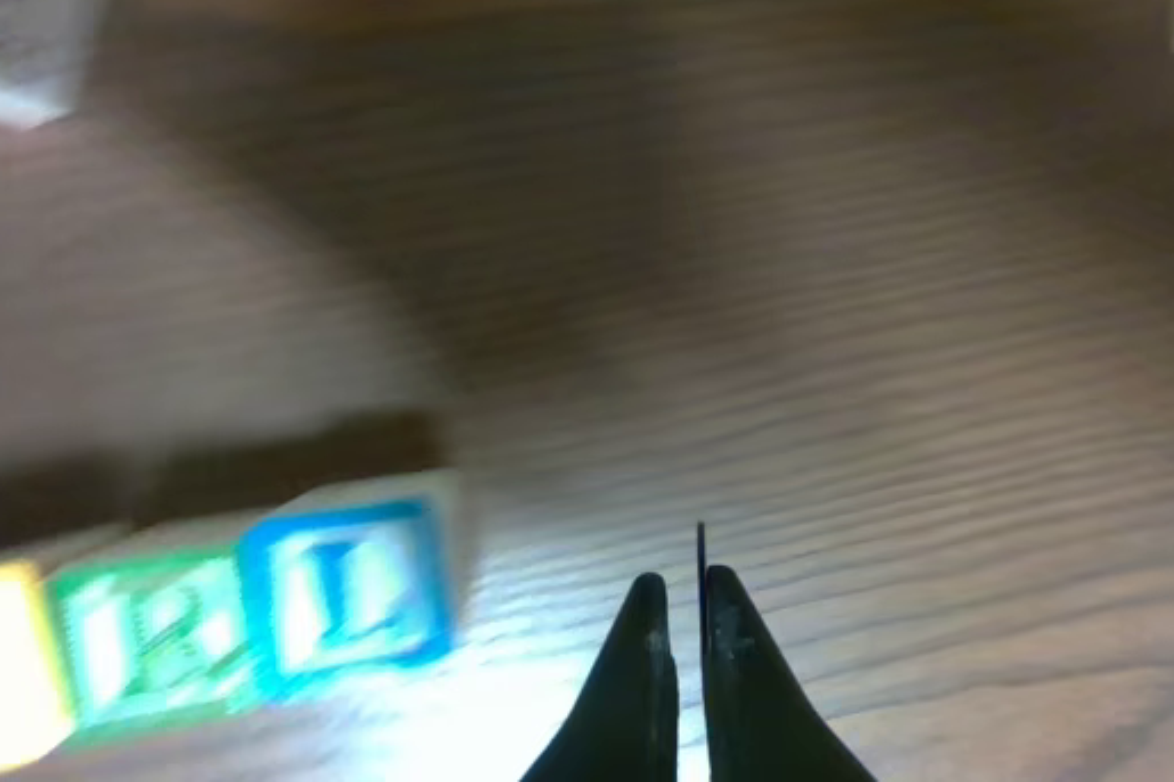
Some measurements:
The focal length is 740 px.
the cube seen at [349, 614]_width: 3cm
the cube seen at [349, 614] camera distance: 12cm
